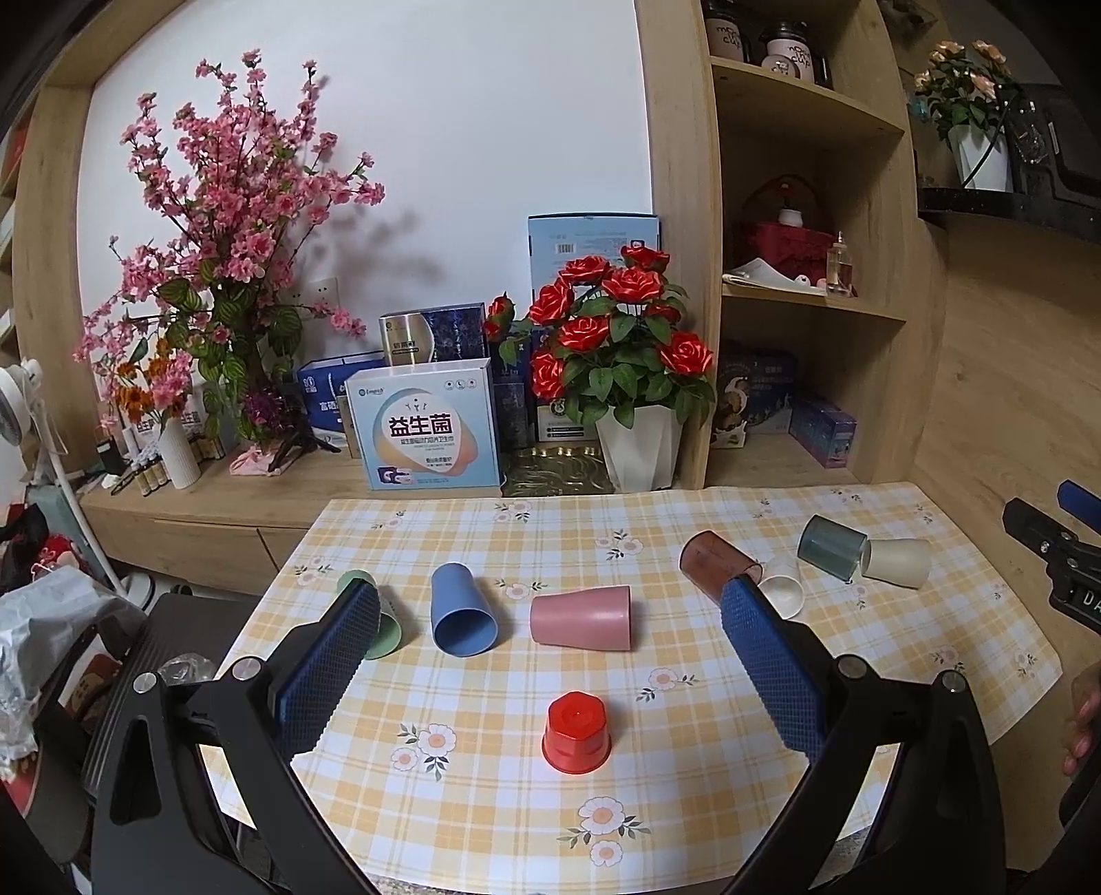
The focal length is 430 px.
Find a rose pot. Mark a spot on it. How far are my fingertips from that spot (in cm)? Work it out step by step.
Where the fingertips would meet: pixel (547, 568), depth ~ 13.1 cm
Rose pot: pixel (637, 455), depth ~ 69.7 cm
Ahead = object depth - fingertip depth = 69.7 - 13.1 = 56.6 cm
Right of the fingertips ~ 14.9 cm
Down from the fingertips ~ -3.9 cm
Distance = sqrt(ahead**2 + right**2 + down**2) = sqrt(56.6**2 + 14.9**2 + (-3.9)**2) = 58.7 cm
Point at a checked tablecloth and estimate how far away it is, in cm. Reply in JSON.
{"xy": [482, 689], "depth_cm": 39.1}
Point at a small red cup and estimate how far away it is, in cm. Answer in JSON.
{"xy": [576, 735], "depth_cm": 28.1}
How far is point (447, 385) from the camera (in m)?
0.717
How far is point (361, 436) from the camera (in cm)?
75.8
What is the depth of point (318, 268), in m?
0.876
